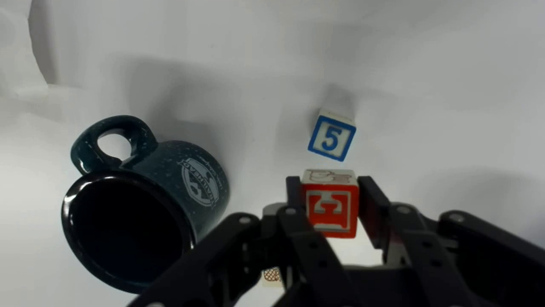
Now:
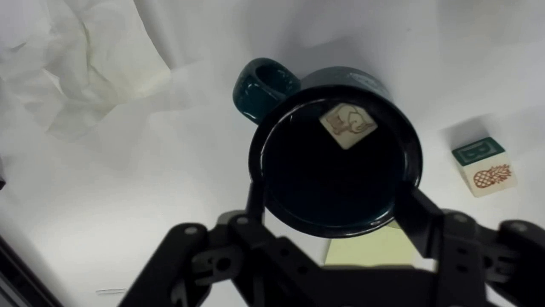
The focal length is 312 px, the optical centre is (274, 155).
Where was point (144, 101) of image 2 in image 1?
[20, 99]
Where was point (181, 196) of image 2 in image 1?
[30, 195]
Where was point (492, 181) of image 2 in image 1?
[275, 279]
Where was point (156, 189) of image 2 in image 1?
[7, 180]
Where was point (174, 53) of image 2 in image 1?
[61, 72]
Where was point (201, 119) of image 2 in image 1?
[69, 136]
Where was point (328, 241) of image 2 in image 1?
hidden
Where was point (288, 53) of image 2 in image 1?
[159, 117]
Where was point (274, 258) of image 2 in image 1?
on the gripper
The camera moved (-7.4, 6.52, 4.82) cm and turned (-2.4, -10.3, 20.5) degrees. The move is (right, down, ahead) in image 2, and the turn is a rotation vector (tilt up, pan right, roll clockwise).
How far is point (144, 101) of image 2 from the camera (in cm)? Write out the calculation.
Same point in image 1: (20, 99)
Lens distortion: small
Without the rotation = (20, 99) rotated by (2.4, 10.3, -20.5) degrees = (96, 166)
Disparity in y = 166 - 101 = 65 px
Pixels from centre = 166 - 155 = 11 px
Depth = (focal length · move down - pixels from centre · move ahead) / disparity = (312 · 6.52 - 11 · 4.82) / 65 = (2034.24 - 53.02) / 65 = 1981.22 / 65 = 30.5 cm
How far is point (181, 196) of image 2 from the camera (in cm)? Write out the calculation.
Same point in image 1: (30, 195)
Lens distortion: small
Without the rotation = (30, 195) rotated by (2.4, 10.3, -20.5) degrees = (133, 243)
Disparity in x = 133 - 181 = -48 px
Pixels from centre = 133 - 274 = -141 px
Depth = (focal length · move right - pixels from centre · move ahead) / disparity = (312 · (-7.4) - (-141) · 4.82) / (-48) = (-2308.8 - (-679.62)) / (-48) = -1629.18 / (-48) = 33.9 cm
